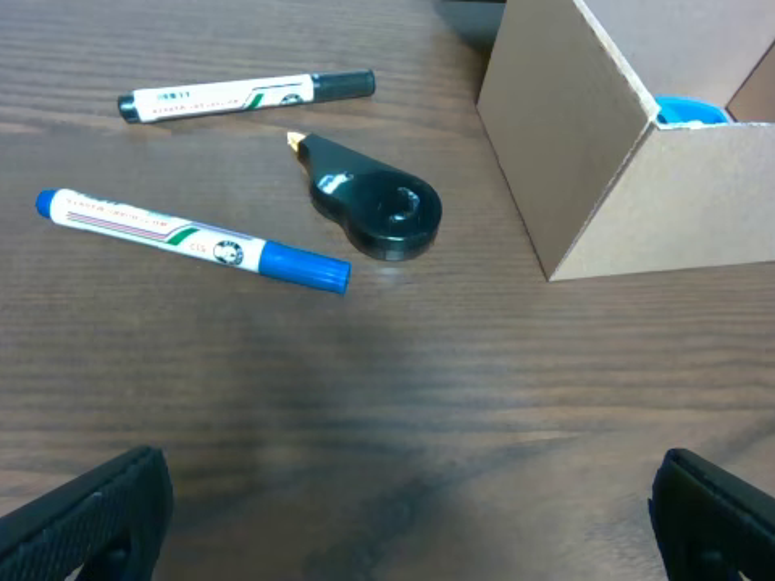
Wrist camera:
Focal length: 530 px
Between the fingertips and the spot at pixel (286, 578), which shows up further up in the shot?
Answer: the fingertips
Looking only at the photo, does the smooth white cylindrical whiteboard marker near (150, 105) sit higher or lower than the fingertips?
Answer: higher
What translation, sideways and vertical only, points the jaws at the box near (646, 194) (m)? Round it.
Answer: right 0.10, then up 0.01
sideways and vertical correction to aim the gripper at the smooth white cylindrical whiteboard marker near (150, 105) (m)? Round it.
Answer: left 0.13, then up 0.04
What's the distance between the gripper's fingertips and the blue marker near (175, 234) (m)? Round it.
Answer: 0.17
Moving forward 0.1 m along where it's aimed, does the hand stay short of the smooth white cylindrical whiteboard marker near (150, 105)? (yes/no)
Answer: yes
